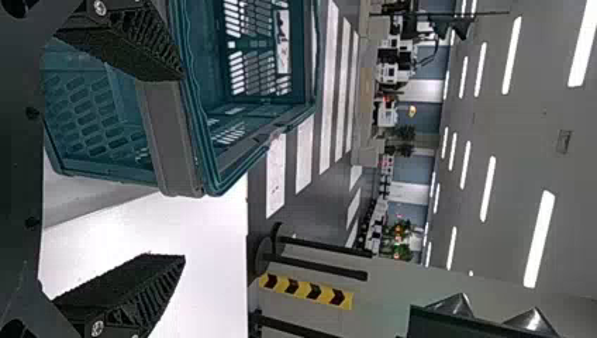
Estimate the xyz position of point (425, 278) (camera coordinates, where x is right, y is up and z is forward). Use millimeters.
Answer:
(1130, -983, 2698)

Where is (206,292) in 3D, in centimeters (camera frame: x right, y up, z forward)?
(-15.8, -21.3, 52.0)

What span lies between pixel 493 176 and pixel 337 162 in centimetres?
291.3

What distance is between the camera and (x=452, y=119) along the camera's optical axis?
412.61 inches

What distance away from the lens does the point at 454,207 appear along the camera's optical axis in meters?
8.61

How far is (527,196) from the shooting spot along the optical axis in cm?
401.3

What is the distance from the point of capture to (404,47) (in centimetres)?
897.2

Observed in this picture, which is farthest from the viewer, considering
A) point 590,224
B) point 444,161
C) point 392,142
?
point 392,142

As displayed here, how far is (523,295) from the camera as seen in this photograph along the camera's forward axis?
8.127 ft

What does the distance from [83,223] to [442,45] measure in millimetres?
14622

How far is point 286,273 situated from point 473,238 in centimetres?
528.0

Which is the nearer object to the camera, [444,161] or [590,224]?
[590,224]

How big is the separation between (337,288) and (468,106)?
25.169ft

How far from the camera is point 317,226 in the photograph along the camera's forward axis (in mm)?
4415

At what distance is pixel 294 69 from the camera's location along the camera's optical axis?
455 mm

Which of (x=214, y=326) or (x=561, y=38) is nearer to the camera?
(x=214, y=326)

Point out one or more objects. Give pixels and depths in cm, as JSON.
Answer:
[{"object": "crate", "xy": [172, 133], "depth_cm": 21.0}]

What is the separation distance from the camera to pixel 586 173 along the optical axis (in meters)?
2.83
